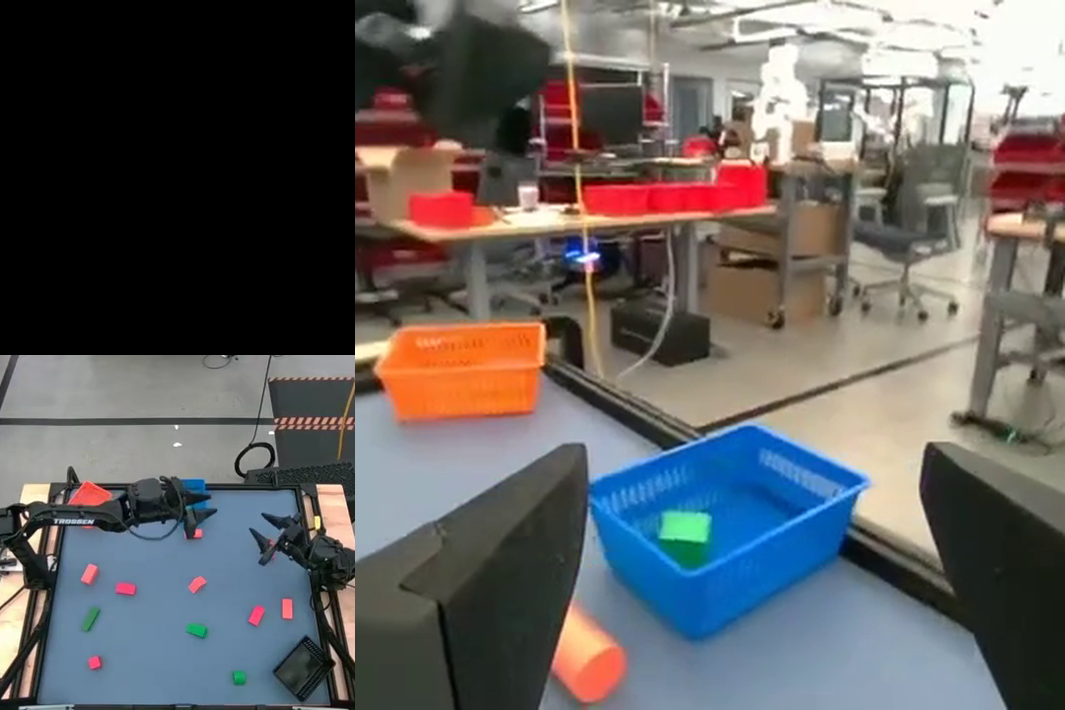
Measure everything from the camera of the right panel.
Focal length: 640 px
Measure how far the blue tray at x=730, y=518 sits above or below the gripper's centerline in the wrist view.

down by 0.207 m

how much further does the gripper need to advance to be level with the blue tray at x=730, y=518

0.284 m

